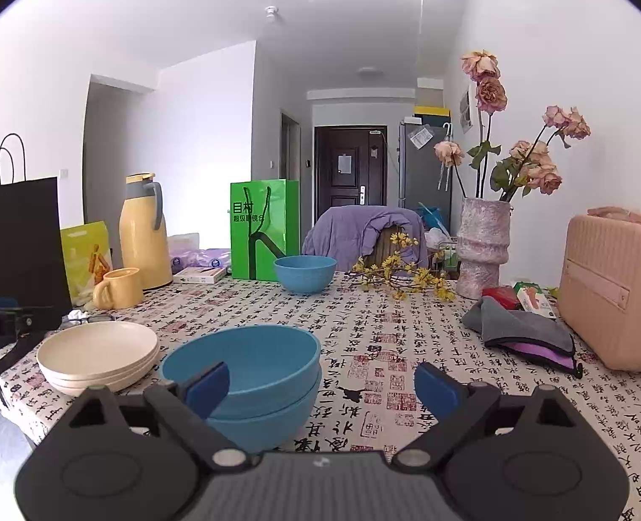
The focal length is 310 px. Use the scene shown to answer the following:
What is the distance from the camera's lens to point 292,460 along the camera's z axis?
0.170 ft

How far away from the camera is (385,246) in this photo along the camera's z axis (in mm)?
1395

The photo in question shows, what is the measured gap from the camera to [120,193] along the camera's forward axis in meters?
3.475

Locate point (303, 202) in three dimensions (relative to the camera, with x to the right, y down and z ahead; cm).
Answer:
(-26.3, -90.2, 480.9)

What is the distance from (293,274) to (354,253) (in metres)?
0.777

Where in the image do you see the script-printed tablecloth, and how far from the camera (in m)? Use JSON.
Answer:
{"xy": [407, 337], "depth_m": 0.498}

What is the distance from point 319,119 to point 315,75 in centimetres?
111.6

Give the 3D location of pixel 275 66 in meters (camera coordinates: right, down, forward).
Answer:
(-0.544, -2.385, 3.291)

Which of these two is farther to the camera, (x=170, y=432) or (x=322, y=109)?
(x=322, y=109)

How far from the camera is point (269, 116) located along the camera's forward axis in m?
3.337

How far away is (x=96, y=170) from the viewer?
11.511 feet

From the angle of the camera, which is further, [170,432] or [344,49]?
[344,49]

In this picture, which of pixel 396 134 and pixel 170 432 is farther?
pixel 396 134

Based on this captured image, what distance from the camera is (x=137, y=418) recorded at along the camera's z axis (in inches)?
2.86

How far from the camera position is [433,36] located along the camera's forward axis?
2311 mm

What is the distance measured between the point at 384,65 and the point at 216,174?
2452mm

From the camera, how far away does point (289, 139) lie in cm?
429.5

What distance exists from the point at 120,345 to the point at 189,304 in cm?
22.4
